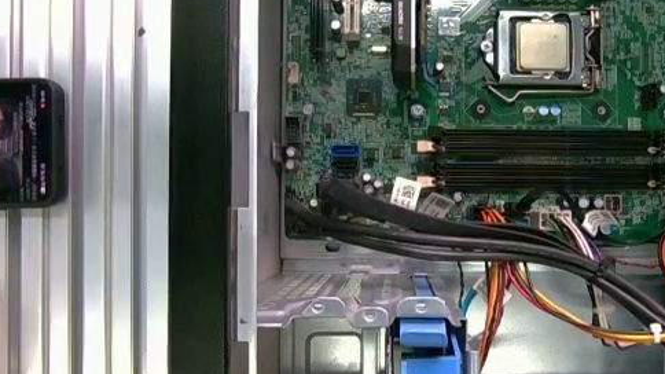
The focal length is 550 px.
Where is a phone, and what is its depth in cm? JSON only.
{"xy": [15, 116], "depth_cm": 33.0}
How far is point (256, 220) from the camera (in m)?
0.181
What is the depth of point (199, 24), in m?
0.174
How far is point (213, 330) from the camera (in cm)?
17.2
